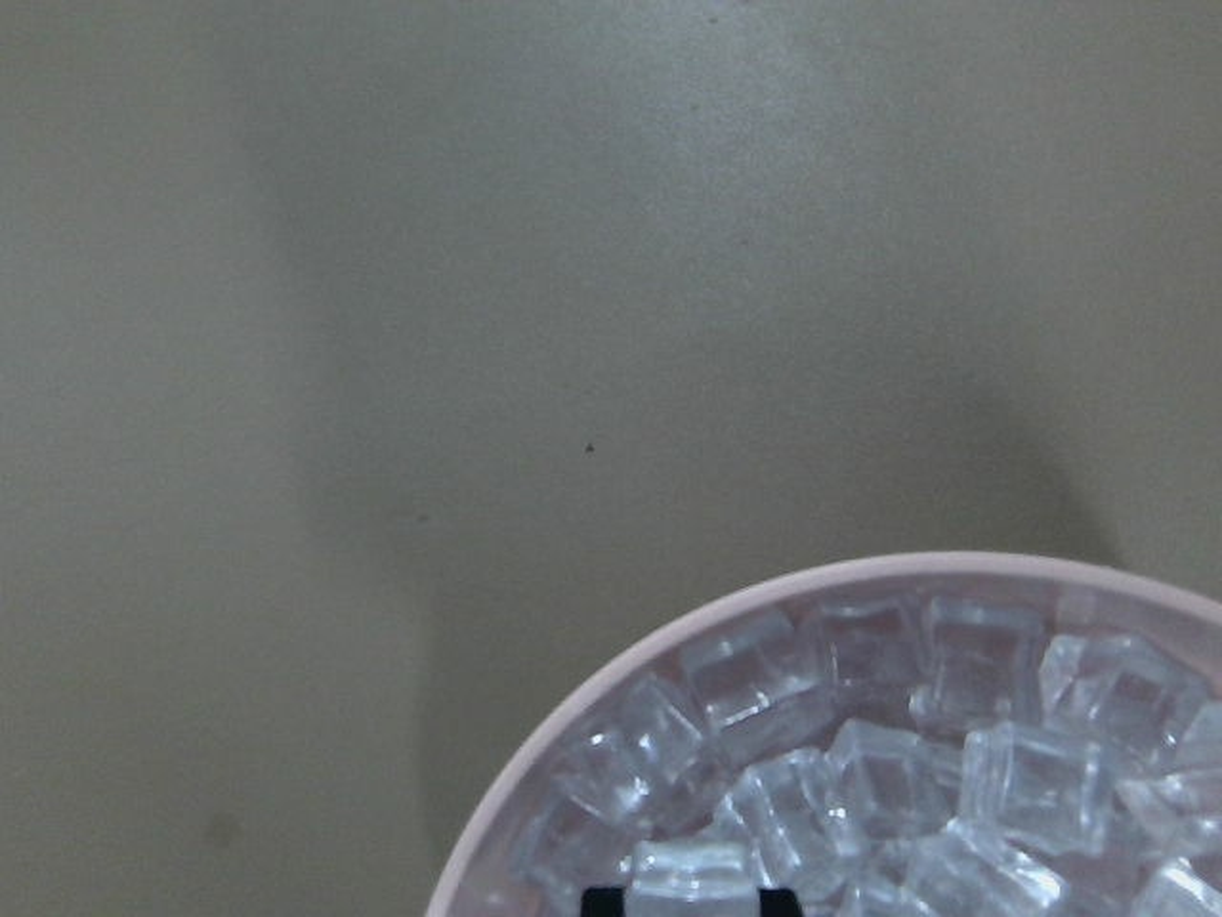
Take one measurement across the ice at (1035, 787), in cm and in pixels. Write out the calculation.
Real size ≈ 2.3 cm
Edge pixels: (1022, 843), (1050, 732)
Size in pixels = √((1050 - 1022)² + (843 - 732)²) = 114 px
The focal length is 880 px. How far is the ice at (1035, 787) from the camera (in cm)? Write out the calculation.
Depth = focal length × real size / size in pixels = 880 × 2.3 / 114 = 17.8 cm
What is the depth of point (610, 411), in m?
0.259
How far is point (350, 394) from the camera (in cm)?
27.2
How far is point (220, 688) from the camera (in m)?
0.273
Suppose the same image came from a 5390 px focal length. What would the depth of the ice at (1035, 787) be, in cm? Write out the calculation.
Depth = focal length × real size / size in pixels = 5390 × 2.3 / 114 = 108.7 cm
